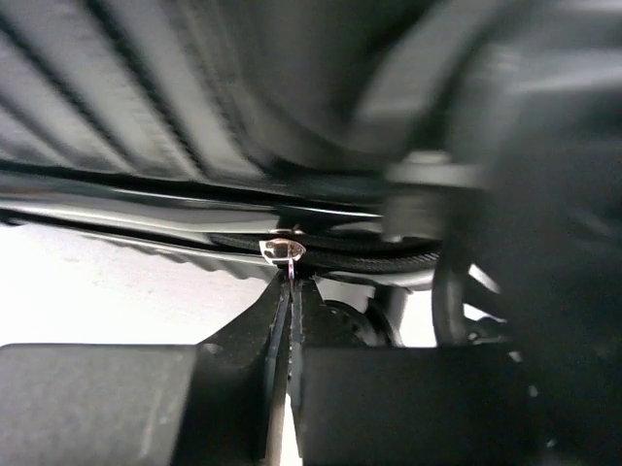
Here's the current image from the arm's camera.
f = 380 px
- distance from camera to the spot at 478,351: 3.3 centimetres
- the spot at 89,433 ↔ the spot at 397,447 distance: 2.3 centimetres
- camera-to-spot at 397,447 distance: 2.8 centimetres
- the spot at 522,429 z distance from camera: 2.9 centimetres
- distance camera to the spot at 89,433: 2.8 centimetres
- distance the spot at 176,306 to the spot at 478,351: 22.3 centimetres
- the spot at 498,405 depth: 3.0 centimetres
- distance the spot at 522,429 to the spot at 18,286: 29.4 centimetres
